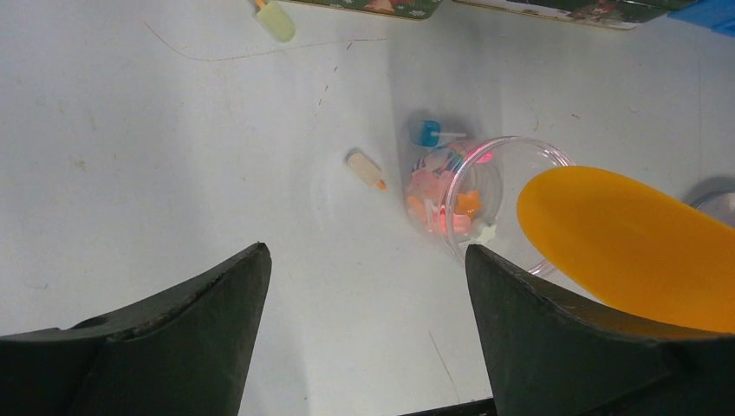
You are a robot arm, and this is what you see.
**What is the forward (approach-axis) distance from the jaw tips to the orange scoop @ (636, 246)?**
17 mm

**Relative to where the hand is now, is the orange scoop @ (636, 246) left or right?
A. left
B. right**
B

